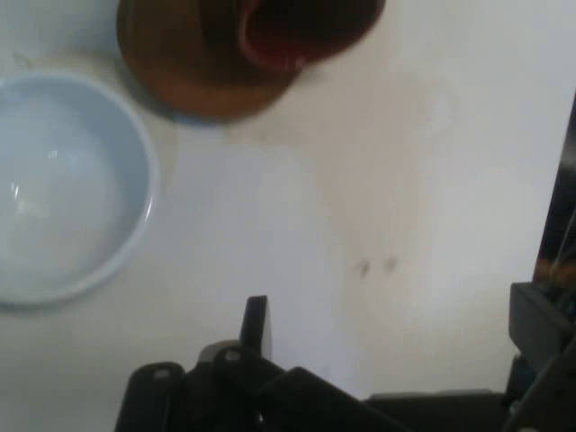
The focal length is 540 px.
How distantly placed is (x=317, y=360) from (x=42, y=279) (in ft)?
0.665

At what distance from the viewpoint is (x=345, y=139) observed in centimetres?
43.1

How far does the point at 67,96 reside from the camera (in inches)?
15.16

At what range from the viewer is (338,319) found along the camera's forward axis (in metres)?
0.404

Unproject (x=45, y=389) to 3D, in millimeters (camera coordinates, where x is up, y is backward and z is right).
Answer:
(-121, -380, -168)

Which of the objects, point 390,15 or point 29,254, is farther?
point 390,15

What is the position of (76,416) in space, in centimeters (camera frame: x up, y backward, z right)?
(-13.9, -37.8, -14.6)

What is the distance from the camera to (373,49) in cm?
44.8

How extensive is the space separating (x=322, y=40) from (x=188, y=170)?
0.138m

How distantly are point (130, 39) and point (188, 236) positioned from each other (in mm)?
155

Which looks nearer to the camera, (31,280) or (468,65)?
(31,280)

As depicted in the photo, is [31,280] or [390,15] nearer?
[31,280]

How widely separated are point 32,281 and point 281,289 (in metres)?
0.174

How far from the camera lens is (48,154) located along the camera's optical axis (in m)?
0.403

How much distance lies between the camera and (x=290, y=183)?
421mm

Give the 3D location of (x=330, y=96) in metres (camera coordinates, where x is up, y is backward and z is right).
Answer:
(0.095, -0.437, 0.034)

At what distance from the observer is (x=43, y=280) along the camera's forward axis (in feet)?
1.258

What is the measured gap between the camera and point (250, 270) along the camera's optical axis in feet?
1.333

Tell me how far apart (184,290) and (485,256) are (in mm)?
230

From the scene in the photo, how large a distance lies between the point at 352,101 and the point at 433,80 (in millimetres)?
70

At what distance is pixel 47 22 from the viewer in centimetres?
43.0
